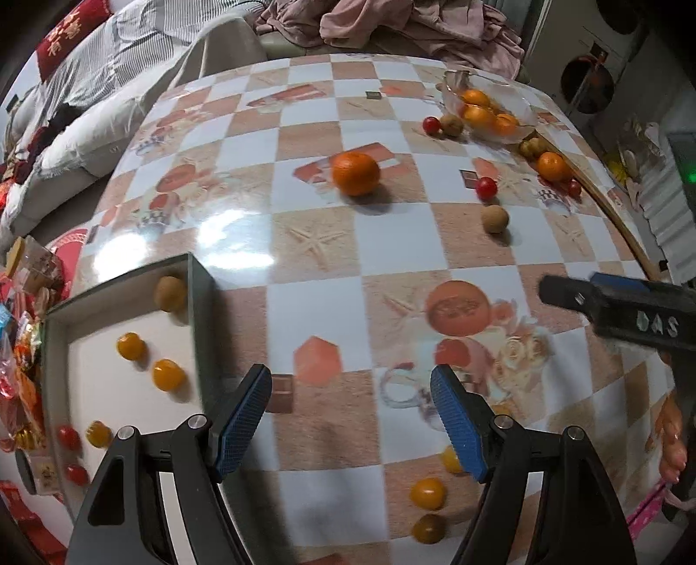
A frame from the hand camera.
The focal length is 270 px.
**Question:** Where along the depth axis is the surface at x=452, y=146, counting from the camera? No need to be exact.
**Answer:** Around 24 centimetres

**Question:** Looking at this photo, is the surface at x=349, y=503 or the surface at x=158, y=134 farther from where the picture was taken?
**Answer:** The surface at x=158, y=134

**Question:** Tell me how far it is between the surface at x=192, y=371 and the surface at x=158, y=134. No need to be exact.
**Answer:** Around 34 centimetres

